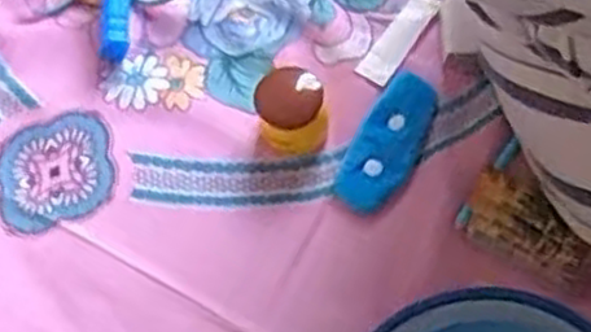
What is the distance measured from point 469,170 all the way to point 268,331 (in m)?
0.169

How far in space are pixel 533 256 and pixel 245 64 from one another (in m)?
0.249

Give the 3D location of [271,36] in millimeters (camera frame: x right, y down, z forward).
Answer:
(-17, -94, 674)

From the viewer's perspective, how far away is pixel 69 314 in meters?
0.614

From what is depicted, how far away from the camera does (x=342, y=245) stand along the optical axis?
0.599m

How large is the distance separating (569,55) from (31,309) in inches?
14.81

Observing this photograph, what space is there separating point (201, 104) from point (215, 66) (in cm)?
3.2

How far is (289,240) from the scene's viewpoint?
0.611m

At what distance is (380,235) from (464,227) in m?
0.055

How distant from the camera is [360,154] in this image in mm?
620

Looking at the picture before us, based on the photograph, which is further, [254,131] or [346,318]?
[254,131]

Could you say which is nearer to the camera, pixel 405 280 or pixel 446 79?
pixel 405 280

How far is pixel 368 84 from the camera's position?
639mm

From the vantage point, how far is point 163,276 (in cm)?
61.5

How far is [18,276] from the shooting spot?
62.4 cm

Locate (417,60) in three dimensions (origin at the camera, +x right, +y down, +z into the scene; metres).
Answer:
(0.086, -0.075, 0.644)

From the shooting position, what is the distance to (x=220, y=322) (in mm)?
596

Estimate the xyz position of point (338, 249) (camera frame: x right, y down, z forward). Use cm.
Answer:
(2.8, 5.4, 59.9)

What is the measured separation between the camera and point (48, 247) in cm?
63.1

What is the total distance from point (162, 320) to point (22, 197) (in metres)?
0.135

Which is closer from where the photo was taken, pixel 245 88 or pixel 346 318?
pixel 346 318
